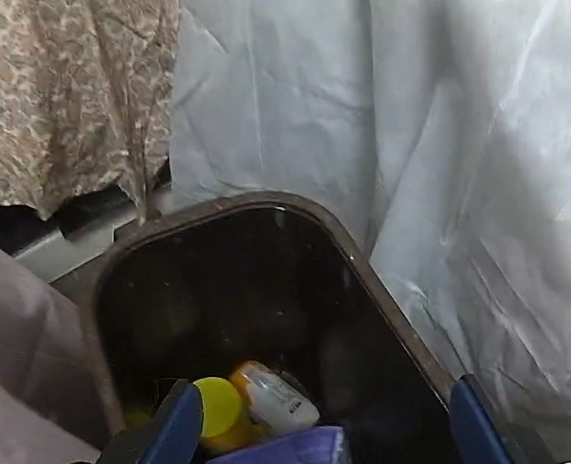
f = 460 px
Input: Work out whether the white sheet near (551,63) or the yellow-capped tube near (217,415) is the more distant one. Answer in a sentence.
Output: My answer is the yellow-capped tube.
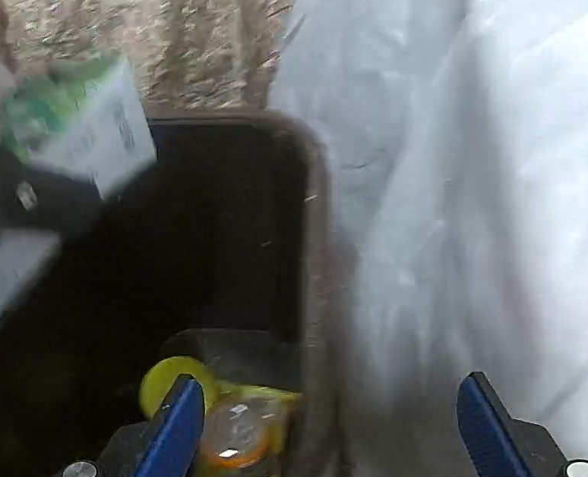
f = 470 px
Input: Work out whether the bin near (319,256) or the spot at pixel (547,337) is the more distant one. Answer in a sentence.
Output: My answer is the bin near (319,256).
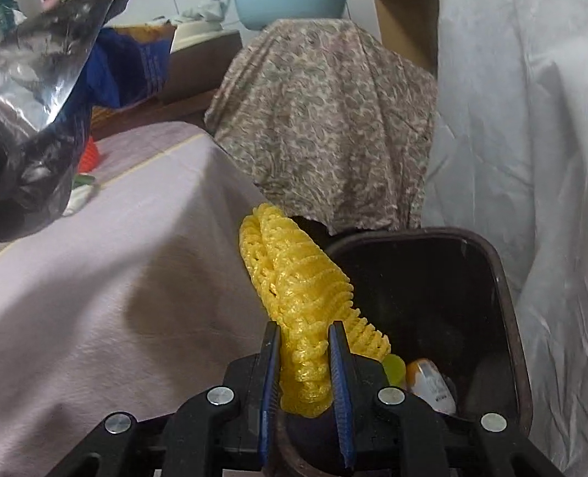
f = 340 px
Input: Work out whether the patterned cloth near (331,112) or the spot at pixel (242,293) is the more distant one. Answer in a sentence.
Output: My answer is the patterned cloth near (331,112).
